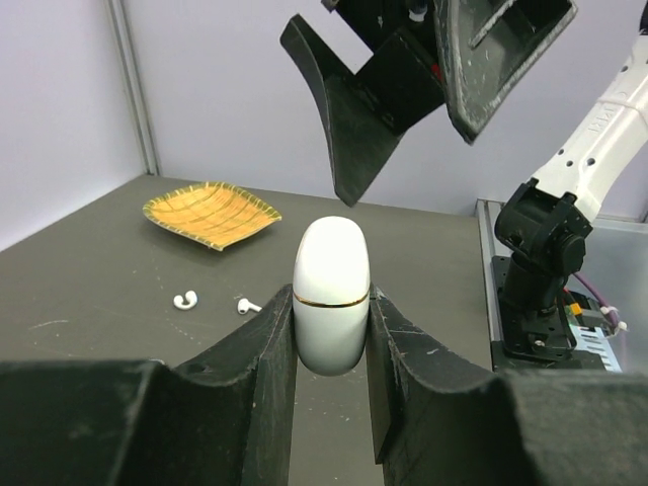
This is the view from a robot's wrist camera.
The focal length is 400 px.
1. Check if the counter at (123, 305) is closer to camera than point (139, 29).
yes
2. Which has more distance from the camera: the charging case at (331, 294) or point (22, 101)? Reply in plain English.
Seen from the camera, of point (22, 101) and the charging case at (331, 294) the further one is point (22, 101).
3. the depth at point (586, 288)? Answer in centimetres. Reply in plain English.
The distance between the lens and point (586, 288) is 52.1 cm.
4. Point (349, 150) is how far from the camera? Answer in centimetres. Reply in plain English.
In this image, the depth of point (349, 150) is roughly 23.0 cm.
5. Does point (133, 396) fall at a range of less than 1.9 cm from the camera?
no
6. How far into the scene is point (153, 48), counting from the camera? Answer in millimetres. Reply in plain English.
In camera coordinates, point (153, 48) has a depth of 787 mm.
